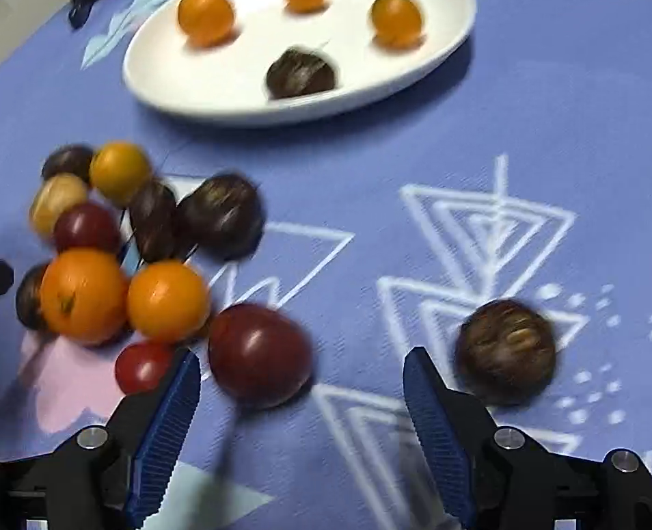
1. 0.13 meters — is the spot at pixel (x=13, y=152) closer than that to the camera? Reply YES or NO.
NO
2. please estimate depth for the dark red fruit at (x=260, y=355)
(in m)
approximately 0.138 meters
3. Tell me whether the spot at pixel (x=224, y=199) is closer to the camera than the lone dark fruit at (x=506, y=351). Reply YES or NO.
NO
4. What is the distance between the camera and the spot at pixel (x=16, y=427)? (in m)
approximately 0.163 meters
